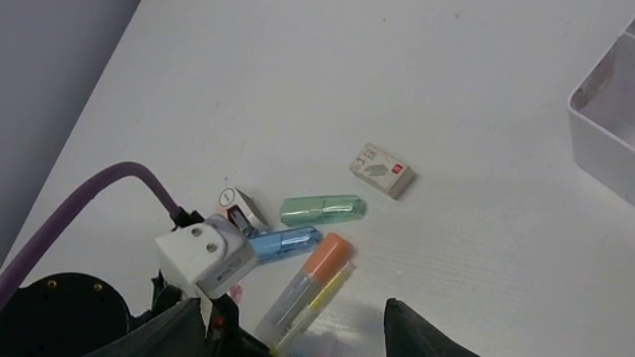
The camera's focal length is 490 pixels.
### Could you tell me the width of the white eraser at pixel (375, 166)? Measure in centimetres. Number only.
3.2

### Please compute the straight-line distance between the orange highlighter at pixel (331, 255) and the white eraser at pixel (375, 166). Measure in centimetres. Number only.
9.1

